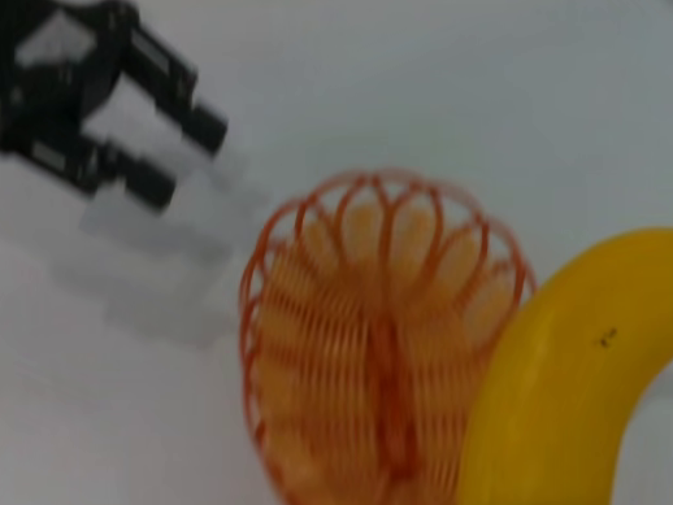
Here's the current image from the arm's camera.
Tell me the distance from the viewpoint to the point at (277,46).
491 millimeters.
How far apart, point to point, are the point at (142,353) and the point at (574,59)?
310 millimeters.
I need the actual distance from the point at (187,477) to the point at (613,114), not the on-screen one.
304 millimeters.
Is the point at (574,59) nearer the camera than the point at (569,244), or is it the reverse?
The point at (569,244).
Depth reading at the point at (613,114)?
447 millimeters.
